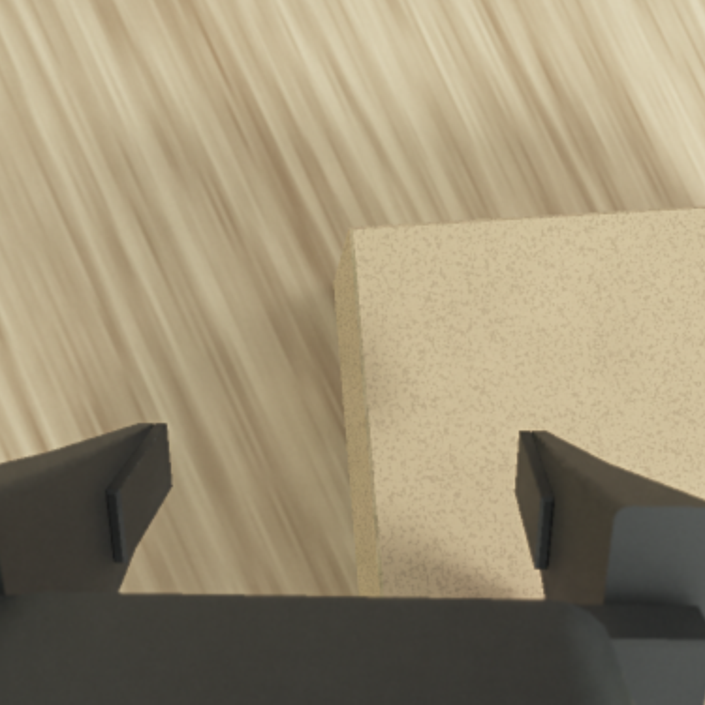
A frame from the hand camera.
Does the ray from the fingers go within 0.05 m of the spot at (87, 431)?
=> no
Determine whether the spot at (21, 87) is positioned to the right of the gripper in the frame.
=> no
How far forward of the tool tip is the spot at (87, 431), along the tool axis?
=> 9.8 cm
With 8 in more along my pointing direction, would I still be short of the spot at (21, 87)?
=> no
